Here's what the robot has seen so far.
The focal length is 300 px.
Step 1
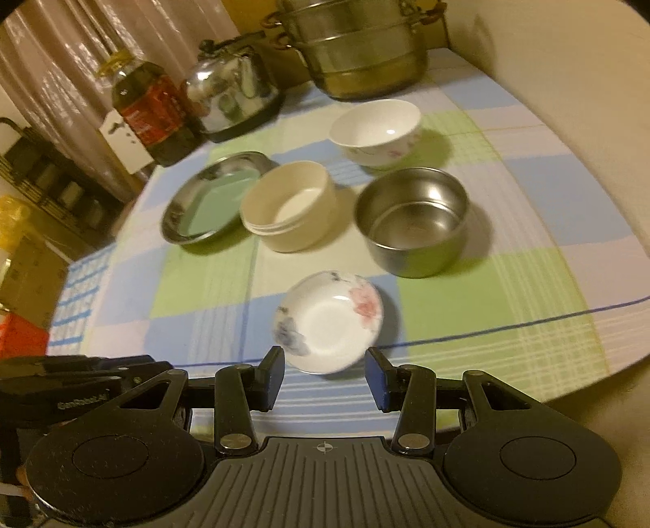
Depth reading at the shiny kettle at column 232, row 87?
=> 21.4 inches
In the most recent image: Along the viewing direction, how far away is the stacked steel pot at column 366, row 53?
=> 16.7 inches
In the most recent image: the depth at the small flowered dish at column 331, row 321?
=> 11.4 inches
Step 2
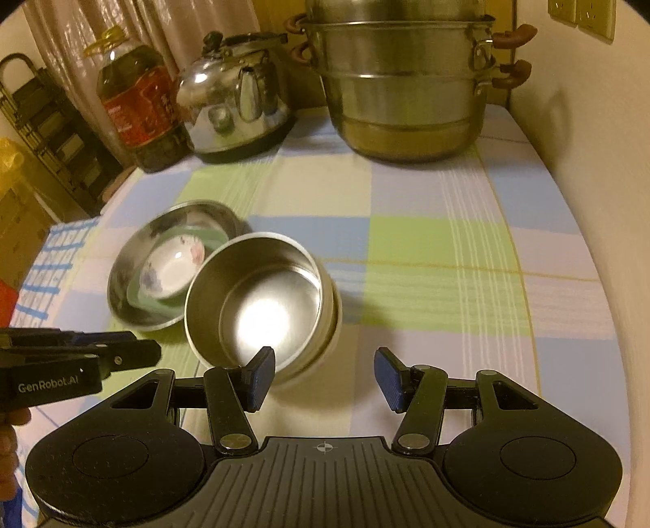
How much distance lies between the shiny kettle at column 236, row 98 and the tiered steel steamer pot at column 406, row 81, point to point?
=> 11.2 inches
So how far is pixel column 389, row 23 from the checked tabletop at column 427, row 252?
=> 10.8 inches
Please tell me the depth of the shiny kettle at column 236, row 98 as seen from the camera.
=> 16.8 inches
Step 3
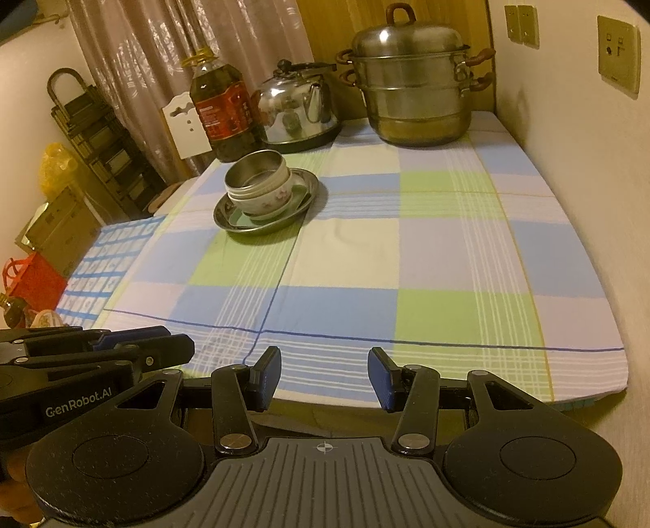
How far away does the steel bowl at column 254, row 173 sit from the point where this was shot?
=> 21.9 inches
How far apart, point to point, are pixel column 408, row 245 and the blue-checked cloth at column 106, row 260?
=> 58.3 inches
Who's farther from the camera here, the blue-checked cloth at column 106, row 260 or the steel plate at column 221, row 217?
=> The blue-checked cloth
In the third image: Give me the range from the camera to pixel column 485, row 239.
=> 15.5 inches
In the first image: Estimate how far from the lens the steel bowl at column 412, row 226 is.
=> 12.5 inches
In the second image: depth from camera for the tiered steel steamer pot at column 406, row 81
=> 11.9 inches
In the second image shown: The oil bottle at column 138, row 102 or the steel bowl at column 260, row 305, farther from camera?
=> The oil bottle
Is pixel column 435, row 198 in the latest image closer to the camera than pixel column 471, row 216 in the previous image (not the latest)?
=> No
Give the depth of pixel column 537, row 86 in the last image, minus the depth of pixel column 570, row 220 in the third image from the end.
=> 5.8 inches
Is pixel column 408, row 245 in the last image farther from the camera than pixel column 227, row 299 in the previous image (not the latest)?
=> Yes
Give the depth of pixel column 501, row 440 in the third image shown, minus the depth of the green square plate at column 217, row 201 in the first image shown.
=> -17.5 inches
